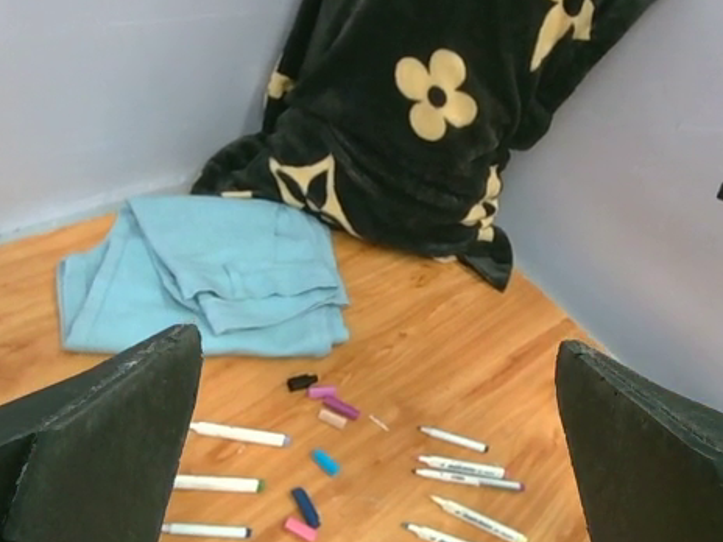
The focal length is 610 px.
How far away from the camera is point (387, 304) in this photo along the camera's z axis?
2.656 feet

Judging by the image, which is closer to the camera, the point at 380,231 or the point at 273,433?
the point at 273,433

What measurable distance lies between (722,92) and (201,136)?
66.1cm

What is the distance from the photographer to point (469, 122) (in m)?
0.73

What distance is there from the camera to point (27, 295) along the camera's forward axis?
658 millimetres

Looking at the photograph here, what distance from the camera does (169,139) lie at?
79.1 cm

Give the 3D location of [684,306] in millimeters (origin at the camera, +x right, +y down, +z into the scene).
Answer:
(455, 49, 840)

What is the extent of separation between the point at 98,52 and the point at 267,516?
1.641 ft

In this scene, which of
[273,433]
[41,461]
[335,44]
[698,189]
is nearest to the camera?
[41,461]

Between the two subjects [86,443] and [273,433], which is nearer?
[86,443]

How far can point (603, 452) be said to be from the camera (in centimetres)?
11.3

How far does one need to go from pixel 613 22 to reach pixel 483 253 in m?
0.36

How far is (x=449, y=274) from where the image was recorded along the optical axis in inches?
34.91

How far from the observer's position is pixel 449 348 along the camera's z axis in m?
0.79

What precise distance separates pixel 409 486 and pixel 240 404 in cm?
19.8

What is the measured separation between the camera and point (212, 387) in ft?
2.14

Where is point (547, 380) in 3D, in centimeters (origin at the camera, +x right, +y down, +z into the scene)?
(24.9, 14.6, 80.6)

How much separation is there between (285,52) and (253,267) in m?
0.29

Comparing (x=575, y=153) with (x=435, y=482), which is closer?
(x=435, y=482)

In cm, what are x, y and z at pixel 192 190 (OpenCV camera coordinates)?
(-22.6, -10.8, 81.9)

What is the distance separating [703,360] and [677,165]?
285mm

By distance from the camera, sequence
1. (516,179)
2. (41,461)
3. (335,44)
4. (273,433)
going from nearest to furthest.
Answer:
(41,461) → (273,433) → (335,44) → (516,179)

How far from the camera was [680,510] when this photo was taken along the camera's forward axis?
0.08m
